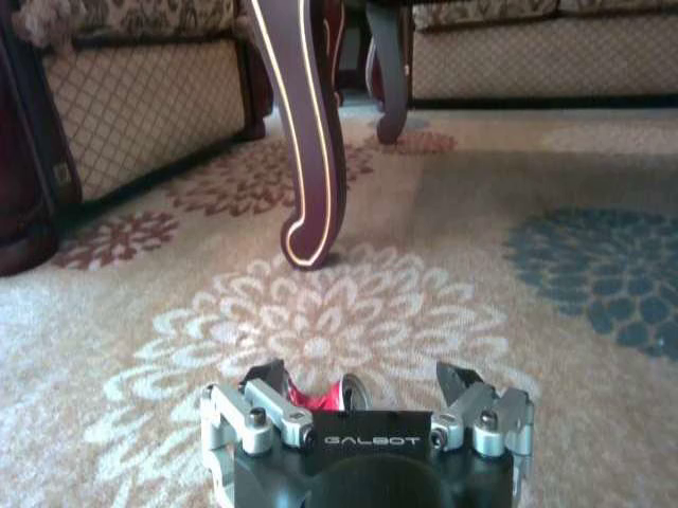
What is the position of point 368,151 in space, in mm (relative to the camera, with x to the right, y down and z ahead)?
(70, -245, 1042)

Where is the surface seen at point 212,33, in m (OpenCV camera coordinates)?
(-0.357, -0.457, 0.920)

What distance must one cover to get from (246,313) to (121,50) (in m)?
0.56

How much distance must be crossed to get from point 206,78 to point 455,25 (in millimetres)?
993

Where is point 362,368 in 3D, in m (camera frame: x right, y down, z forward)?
(0.019, 0.085, 0.360)

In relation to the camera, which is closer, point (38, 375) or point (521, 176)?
point (38, 375)

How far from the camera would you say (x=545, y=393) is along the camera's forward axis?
0.32m

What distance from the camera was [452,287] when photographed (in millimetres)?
466

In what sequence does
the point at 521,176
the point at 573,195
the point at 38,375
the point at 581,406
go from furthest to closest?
1. the point at 521,176
2. the point at 573,195
3. the point at 38,375
4. the point at 581,406

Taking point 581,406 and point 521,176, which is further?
point 521,176

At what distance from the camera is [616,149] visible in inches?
36.50

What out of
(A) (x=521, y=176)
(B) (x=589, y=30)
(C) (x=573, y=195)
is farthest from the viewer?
(B) (x=589, y=30)

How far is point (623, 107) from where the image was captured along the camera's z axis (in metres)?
1.36

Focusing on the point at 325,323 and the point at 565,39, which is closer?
the point at 325,323

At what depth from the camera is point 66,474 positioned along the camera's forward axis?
0.931ft

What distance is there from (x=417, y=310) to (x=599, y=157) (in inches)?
30.42

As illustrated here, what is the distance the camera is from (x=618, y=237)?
0.55m

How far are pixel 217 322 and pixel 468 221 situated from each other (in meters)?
0.44

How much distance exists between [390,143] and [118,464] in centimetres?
98.0

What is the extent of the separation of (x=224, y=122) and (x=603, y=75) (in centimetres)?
140.6

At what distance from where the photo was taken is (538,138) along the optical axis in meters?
1.07

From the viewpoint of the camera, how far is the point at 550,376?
337mm

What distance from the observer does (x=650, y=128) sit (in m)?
1.09
